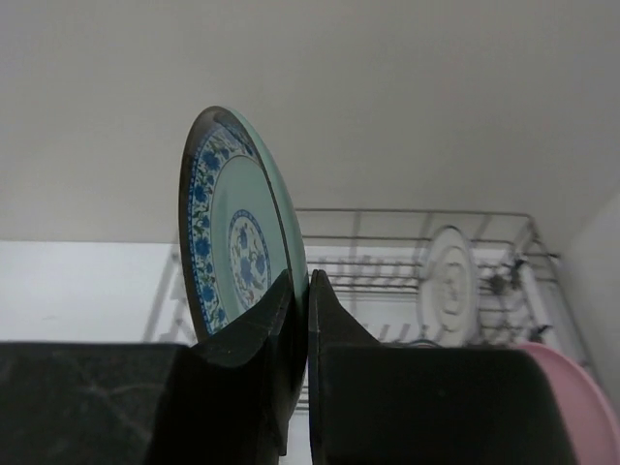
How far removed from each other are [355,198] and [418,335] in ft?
0.772

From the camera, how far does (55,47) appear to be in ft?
1.445

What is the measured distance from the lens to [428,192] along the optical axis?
593mm

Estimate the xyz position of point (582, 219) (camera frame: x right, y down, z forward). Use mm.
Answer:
(448, -17, 638)

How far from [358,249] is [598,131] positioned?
1.274 ft

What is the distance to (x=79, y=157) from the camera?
1.865 ft

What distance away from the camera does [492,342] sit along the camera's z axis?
0.569 m

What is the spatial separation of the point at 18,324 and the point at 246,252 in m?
0.657

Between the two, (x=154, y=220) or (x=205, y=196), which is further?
(x=154, y=220)

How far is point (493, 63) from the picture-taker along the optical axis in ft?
1.427

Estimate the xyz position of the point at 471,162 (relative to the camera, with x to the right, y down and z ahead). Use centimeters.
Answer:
(22.1, -9.7, 54.7)

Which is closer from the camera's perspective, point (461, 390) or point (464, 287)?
point (461, 390)

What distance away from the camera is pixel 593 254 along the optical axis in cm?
63.7

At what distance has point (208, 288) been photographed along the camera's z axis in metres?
0.230

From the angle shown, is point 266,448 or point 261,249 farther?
point 261,249

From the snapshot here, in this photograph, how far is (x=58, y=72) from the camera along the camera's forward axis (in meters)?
0.463

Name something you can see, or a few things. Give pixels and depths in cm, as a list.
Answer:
- white plate (449, 271): 54.1 cm
- rack (378, 260): 67.1 cm
- teal plate (232, 232): 20.5 cm

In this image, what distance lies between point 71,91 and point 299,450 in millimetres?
552
